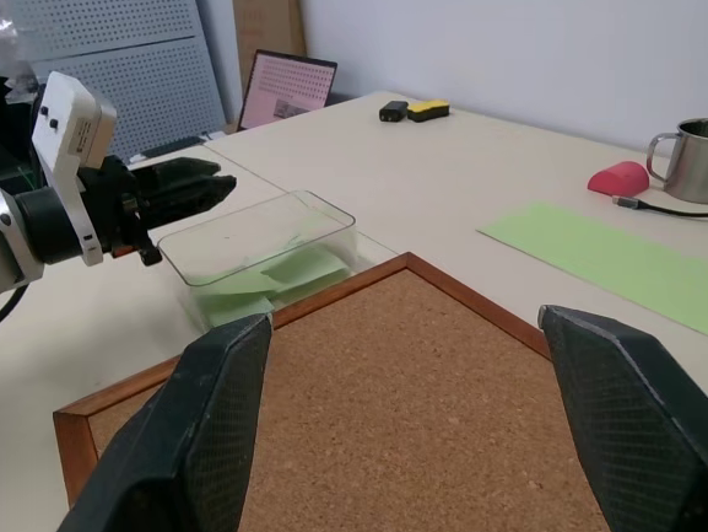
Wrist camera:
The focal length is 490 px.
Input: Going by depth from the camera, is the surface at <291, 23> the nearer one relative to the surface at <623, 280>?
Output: no
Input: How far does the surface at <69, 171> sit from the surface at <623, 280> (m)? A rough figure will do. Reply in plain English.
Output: About 0.41 metres.
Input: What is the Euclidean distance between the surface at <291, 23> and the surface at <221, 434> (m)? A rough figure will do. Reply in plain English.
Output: approx 1.19 metres
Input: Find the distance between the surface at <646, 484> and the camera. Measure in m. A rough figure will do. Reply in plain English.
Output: About 0.06 metres from the camera.
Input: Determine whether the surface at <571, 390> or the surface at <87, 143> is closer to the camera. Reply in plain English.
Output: The surface at <571, 390> is closest.
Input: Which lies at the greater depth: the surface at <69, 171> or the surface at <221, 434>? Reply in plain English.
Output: I think the surface at <69, 171>.
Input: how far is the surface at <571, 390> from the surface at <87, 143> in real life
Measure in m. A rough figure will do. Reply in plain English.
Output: I'd say 0.28 metres.
